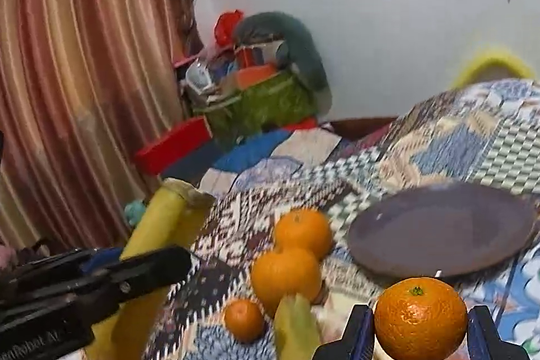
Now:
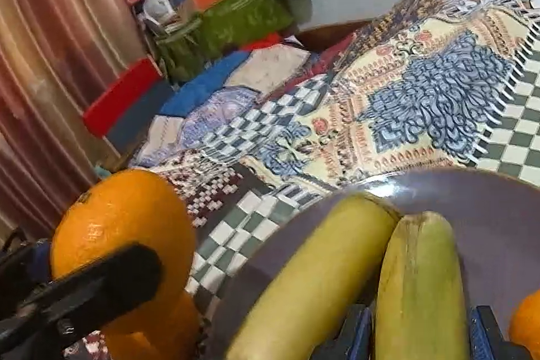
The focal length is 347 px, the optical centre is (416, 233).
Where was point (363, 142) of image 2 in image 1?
[413, 172]
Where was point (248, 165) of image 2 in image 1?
[348, 182]
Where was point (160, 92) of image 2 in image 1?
[210, 150]
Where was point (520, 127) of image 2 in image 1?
[490, 170]
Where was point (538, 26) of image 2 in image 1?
[503, 121]
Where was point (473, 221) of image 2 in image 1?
[467, 198]
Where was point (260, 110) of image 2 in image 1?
[334, 163]
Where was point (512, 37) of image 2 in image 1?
[488, 127]
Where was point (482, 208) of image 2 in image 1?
[471, 194]
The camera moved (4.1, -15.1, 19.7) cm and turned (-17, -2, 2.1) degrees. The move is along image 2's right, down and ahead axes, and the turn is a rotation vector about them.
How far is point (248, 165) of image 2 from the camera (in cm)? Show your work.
Match in image 1: (348, 182)
Lens distortion: too large to triangulate
Estimated depth ≈ 23.0 cm
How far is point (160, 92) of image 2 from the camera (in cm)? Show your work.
Match in image 1: (210, 150)
Lens distortion: too large to triangulate
Estimated depth ≈ 75.2 cm
